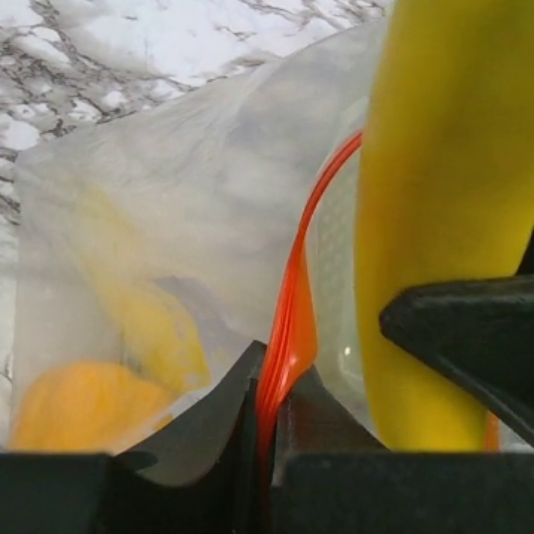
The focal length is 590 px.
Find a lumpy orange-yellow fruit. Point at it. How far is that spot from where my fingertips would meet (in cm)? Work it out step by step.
Where the fingertips would meet: pixel (275, 350), depth ≈ 14.9 cm
Lumpy orange-yellow fruit: pixel (84, 404), depth ≈ 32.2 cm
Forward = object depth - fingertip depth = 32.2 - 14.9 = 17.3 cm
Right of the fingertips ≈ -11.4 cm
Down from the fingertips ≈ 5.2 cm
Straight-line distance = sqrt(forward^2 + right^2 + down^2) = sqrt(17.3^2 + (-11.4)^2 + 5.2^2) = 21.4 cm
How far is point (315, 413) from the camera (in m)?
0.094
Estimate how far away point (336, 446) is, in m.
0.080
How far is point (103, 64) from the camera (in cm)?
40.2
